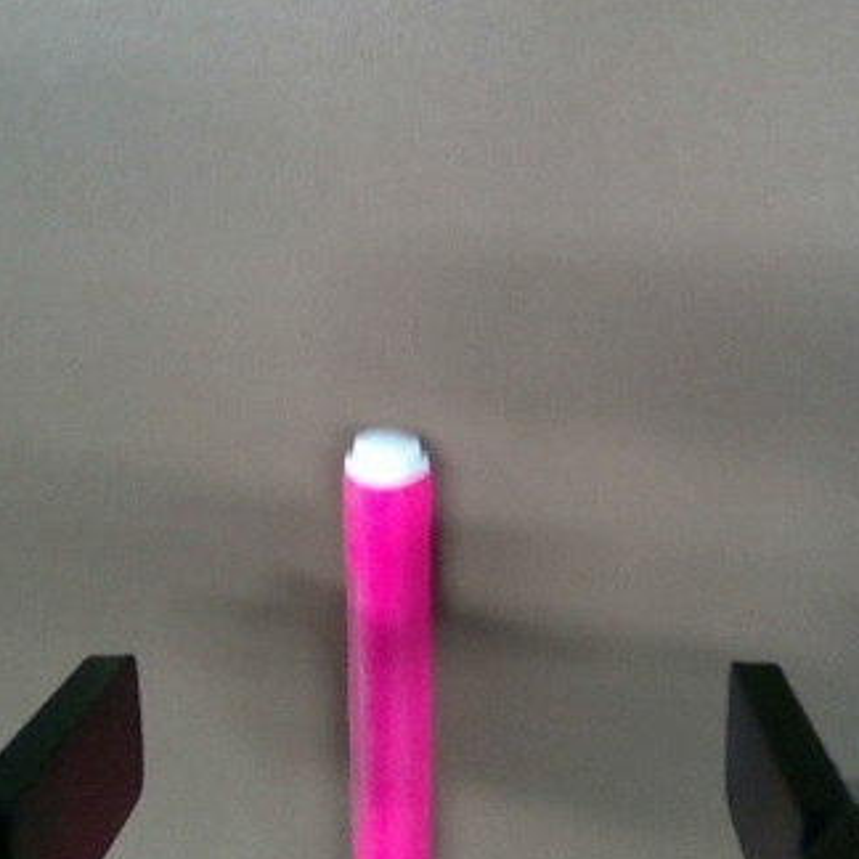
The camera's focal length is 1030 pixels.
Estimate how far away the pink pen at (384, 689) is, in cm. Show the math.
True size: about 1.6 cm
Endpoints: (348, 689), (433, 689)
Size in the image = 433 - 348 = 85 px
Distance from the camera = focal length * true size / size in the image = 1030 * 1.6 / 85 = 19.4 cm
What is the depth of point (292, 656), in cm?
20.2
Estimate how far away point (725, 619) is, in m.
0.196
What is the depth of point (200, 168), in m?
0.182
